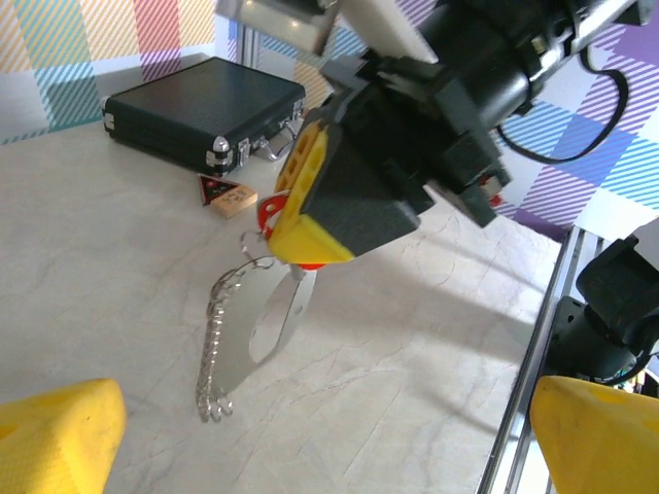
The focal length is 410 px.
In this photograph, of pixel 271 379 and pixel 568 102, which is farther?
pixel 568 102

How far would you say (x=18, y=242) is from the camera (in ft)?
1.413

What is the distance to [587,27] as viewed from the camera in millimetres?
157

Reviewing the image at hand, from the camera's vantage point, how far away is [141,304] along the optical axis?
40.0 centimetres

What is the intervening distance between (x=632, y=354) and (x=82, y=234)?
579 millimetres

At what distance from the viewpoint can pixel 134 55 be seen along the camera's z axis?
0.687m

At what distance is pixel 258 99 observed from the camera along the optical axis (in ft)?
2.196

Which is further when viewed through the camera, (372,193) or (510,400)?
(510,400)

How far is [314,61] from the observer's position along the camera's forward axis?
82.2 centimetres

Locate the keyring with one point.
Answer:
(214, 351)

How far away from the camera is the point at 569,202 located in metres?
0.670

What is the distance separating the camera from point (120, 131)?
58.8cm

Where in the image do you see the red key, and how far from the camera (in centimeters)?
(270, 208), 19.2 centimeters

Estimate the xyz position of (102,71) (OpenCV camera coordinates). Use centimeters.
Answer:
(-36.1, -28.9, 65.4)

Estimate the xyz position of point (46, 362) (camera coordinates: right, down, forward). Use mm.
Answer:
(-234, 97, 338)

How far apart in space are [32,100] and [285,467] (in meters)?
0.621

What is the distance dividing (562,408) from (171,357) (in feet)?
1.126

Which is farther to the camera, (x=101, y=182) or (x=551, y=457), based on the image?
(x=101, y=182)

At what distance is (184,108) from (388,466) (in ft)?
1.754
